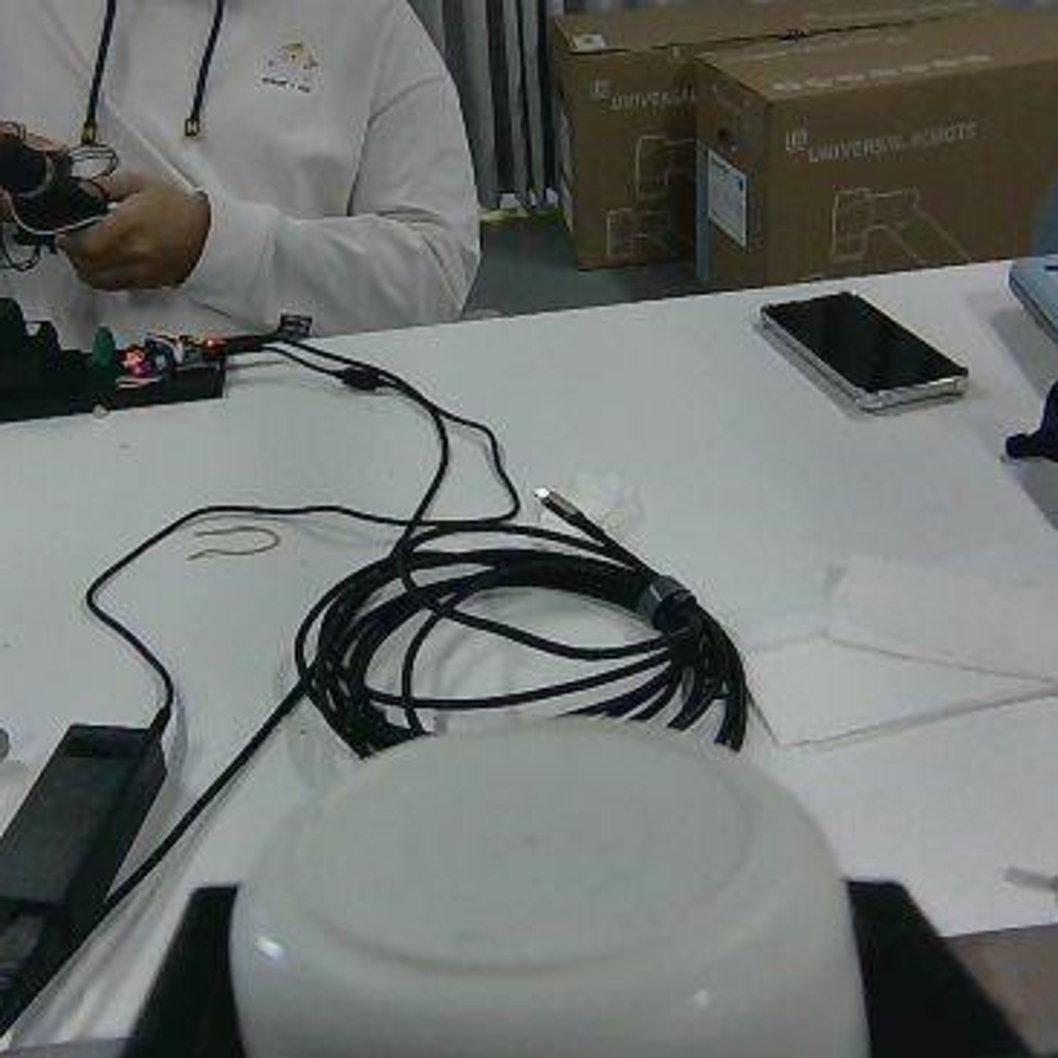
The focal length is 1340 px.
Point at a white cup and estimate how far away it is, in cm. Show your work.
Pixel: (550, 938)
Edges: (232, 938), (851, 938)
Apparent size = 851 - 232 = 619 px
Physical size ≈ 5.5 cm
Distance from the camera = focal length * physical size / apparent size = 1340 * 5.5 / 619 = 11.9 cm
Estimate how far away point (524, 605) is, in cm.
73.2
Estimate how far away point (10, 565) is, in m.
0.819
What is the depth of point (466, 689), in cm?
67.4
